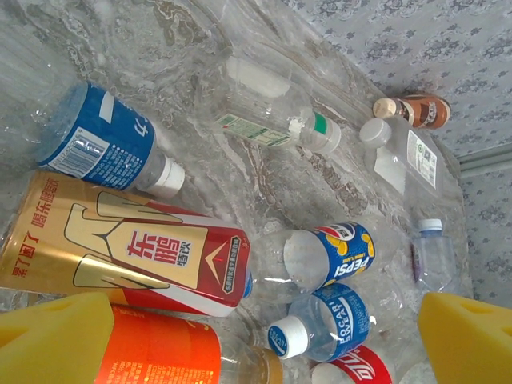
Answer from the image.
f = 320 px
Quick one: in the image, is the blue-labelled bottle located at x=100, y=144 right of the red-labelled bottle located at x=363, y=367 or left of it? left
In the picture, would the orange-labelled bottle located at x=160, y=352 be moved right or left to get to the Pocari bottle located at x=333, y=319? right
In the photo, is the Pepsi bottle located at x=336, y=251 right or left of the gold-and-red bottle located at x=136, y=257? right
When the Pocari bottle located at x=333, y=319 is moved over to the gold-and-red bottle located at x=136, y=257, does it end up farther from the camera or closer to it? closer
